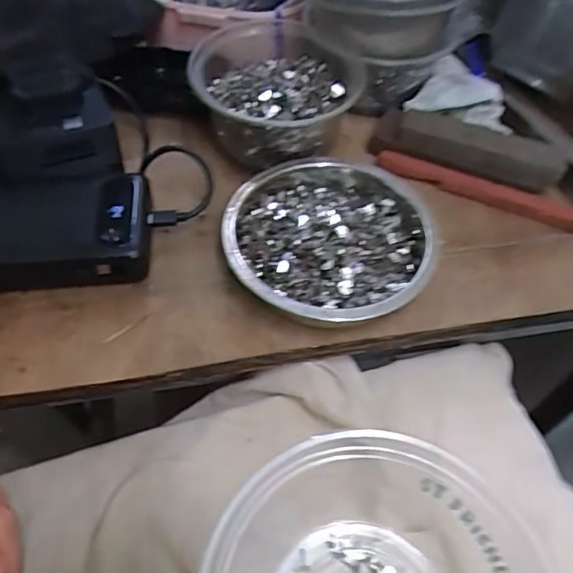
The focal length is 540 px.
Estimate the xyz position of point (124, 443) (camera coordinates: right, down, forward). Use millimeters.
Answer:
(-89, 86, 299)

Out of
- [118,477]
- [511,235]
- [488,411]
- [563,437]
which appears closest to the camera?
[118,477]

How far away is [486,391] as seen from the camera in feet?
1.079

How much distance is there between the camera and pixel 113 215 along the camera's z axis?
0.321m

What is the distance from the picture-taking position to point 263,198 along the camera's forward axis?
0.346 metres

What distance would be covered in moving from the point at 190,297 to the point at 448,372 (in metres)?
0.164

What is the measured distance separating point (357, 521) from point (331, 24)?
0.318m

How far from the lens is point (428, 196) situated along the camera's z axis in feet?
1.205

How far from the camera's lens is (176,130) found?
41.1 cm

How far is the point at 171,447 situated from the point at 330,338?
0.343 ft

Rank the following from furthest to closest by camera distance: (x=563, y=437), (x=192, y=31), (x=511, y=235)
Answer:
(x=563, y=437) > (x=192, y=31) > (x=511, y=235)

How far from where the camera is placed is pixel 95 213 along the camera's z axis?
0.320 m

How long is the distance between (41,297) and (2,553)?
0.139 m

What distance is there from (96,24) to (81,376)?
10.66 inches

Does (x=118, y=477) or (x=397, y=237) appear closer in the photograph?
(x=118, y=477)

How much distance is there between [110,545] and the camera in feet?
0.853

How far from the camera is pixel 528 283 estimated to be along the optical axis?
32.9 cm

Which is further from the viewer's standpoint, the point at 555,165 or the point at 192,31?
the point at 192,31

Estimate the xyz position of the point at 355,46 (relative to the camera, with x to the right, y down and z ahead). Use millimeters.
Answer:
(51, -176, 390)

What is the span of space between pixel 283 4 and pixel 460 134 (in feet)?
0.579

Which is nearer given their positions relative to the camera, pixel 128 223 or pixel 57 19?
pixel 128 223

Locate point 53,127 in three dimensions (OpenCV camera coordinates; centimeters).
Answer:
(-14.9, -10.2, 34.2)

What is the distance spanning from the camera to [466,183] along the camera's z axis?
37.3cm
